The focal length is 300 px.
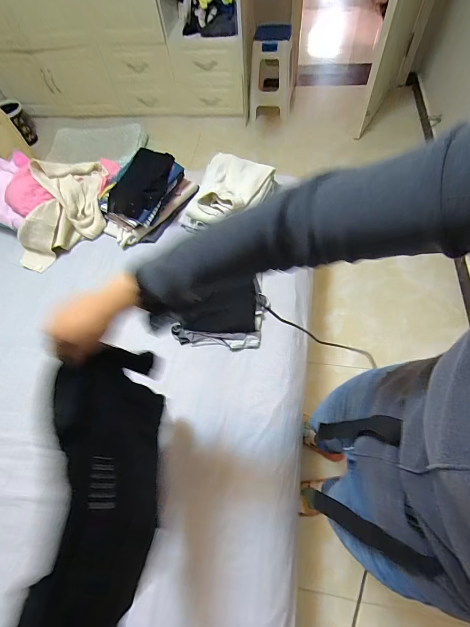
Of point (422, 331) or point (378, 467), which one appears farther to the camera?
point (422, 331)

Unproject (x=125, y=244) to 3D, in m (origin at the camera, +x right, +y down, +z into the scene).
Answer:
(-0.429, -0.268, 1.173)

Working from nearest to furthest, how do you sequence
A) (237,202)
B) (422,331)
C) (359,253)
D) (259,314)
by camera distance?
(359,253), (259,314), (237,202), (422,331)

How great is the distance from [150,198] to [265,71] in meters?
1.76

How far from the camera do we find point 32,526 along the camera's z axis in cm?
73.2

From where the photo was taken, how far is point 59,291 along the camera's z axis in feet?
3.75

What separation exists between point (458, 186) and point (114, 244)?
1.19 metres

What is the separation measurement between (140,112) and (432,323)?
2.48 meters

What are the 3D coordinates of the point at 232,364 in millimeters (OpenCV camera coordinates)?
(-9, 155, 903)

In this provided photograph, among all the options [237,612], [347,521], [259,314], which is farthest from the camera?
[259,314]

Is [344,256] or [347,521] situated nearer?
[344,256]

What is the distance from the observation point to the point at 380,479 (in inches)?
15.55

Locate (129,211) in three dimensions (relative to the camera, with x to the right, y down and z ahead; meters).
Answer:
(-0.377, -0.364, 1.069)

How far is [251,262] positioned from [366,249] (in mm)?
110

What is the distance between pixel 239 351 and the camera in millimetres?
926

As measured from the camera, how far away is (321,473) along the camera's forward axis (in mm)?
1196

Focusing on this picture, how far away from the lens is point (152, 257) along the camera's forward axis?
3.938ft

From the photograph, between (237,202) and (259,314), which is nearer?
(259,314)

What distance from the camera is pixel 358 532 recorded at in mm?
446

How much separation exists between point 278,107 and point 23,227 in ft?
6.85

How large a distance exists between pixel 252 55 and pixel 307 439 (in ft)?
7.39

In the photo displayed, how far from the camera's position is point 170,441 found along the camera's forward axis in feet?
2.51

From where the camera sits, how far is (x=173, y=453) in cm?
75.5
